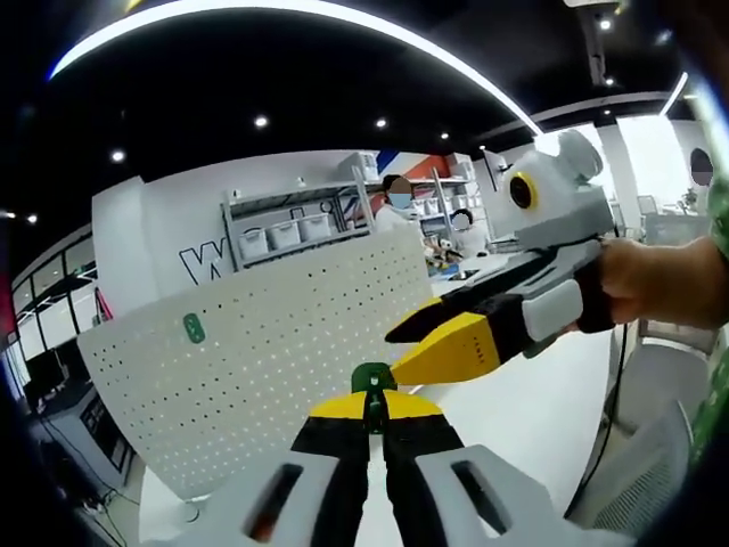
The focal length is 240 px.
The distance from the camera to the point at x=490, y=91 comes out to one hundred ninety-six centimetres.
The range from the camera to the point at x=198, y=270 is two hundred twelve centimetres.
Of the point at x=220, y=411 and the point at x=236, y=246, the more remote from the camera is the point at x=236, y=246.
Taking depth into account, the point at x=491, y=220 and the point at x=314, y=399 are five hundred three centimetres apart.
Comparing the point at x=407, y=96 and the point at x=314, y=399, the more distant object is the point at x=407, y=96.
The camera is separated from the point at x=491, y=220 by four hundred forty-five centimetres.
